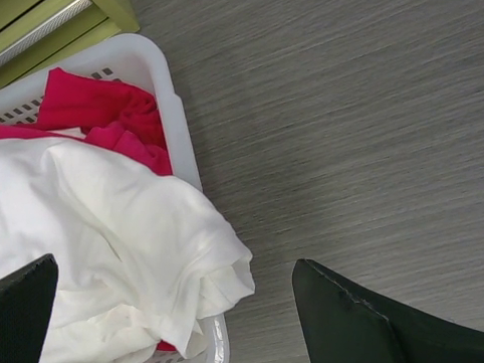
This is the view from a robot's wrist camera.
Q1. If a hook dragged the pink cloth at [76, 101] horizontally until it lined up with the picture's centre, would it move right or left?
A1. right

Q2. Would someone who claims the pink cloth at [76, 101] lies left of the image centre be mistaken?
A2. no

